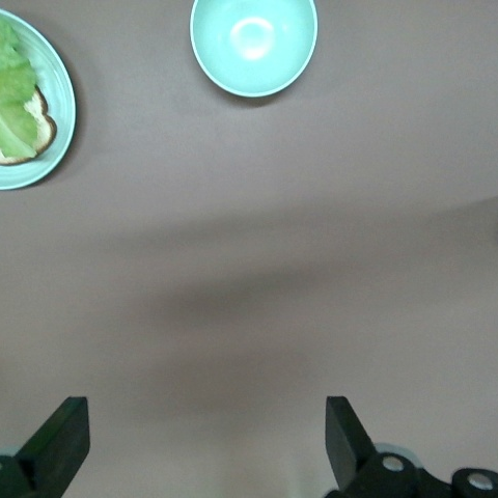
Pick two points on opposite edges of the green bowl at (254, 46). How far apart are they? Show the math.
Physical size ≈ 13.2 cm
Opposite edges: (193, 48), (313, 48)
Size in the image = 313 - 193 = 120 px
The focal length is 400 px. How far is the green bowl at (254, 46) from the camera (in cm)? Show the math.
Depth = focal length × physical size / size in the image = 400 × 13.2 / 120 = 44.0 cm
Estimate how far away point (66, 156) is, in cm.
50.3
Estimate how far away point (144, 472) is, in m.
0.630
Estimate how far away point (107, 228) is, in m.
0.529
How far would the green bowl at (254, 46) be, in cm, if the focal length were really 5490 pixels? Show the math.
Depth = focal length × physical size / size in the image = 5490 × 13.2 / 120 = 603.9 cm
